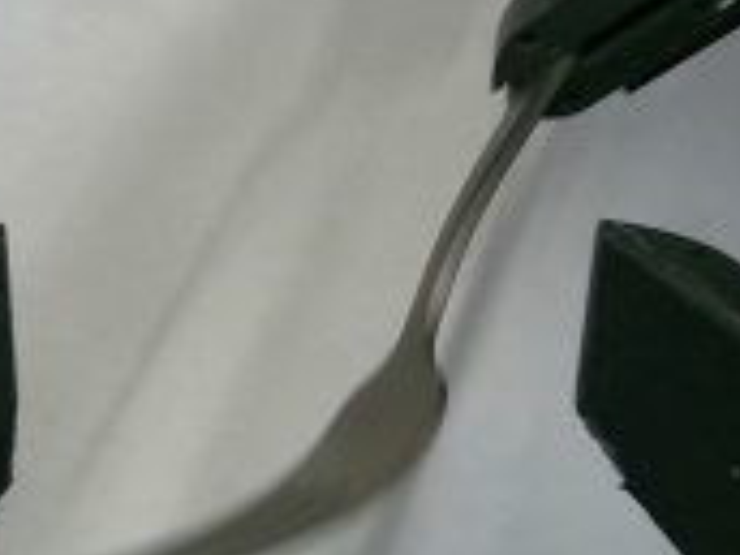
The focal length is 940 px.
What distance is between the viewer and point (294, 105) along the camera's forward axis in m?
0.229

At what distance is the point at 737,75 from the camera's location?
0.264 m

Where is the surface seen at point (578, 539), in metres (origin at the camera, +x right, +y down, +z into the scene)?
(0.044, 0.057, 0.216)

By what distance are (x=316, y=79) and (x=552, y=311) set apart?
80 mm

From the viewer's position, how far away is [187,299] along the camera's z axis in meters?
0.208

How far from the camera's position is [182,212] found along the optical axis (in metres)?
0.214

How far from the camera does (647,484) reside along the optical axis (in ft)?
0.315

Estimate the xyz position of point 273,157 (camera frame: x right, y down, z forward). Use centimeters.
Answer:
(-2.4, -2.9, 22.3)

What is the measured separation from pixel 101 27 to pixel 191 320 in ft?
0.254

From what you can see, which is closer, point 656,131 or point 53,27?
point 53,27

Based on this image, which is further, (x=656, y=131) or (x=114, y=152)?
(x=656, y=131)

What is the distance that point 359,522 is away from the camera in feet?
0.671

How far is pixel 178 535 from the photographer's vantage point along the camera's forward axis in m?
0.194

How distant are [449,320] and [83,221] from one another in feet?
0.287

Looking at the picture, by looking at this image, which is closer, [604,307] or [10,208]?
[604,307]

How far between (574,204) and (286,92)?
76 millimetres

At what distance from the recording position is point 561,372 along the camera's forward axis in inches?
8.91

